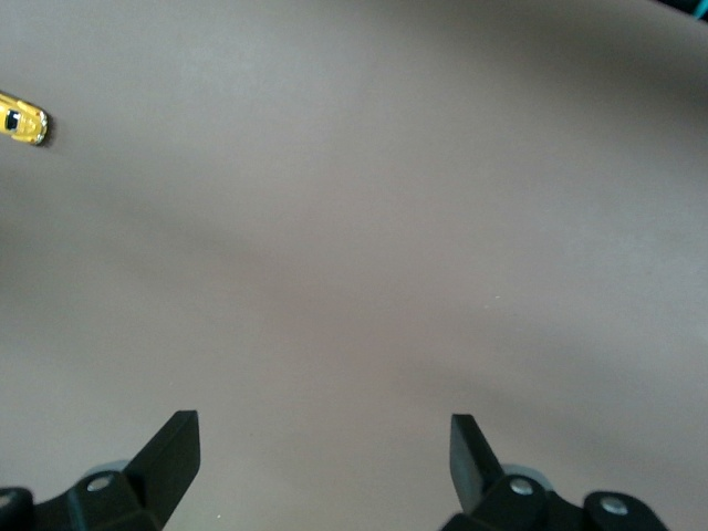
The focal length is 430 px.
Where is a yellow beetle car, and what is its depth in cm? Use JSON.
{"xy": [25, 122], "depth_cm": 52.2}
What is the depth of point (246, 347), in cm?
55.1
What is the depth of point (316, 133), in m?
0.494
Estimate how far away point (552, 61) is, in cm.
44.9
